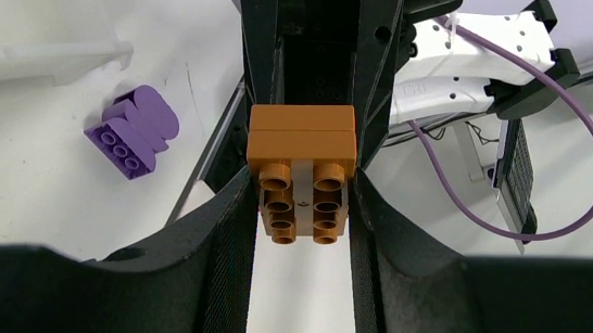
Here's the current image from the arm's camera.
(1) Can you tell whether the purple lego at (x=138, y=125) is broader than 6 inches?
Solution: No
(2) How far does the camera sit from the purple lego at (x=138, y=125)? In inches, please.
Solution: The range from the camera to the purple lego at (x=138, y=125) is 15.7 inches.
